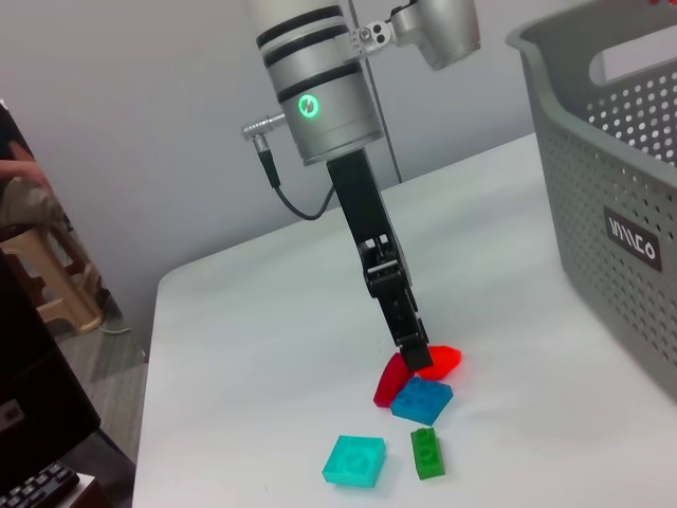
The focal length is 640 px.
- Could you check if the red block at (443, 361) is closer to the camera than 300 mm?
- no
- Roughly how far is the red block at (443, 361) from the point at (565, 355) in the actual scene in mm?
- about 82 mm
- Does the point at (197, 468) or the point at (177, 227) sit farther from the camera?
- the point at (177, 227)
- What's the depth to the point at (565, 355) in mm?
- about 442 mm
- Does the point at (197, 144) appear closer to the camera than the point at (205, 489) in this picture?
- no
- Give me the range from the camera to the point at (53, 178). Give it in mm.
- about 729 mm
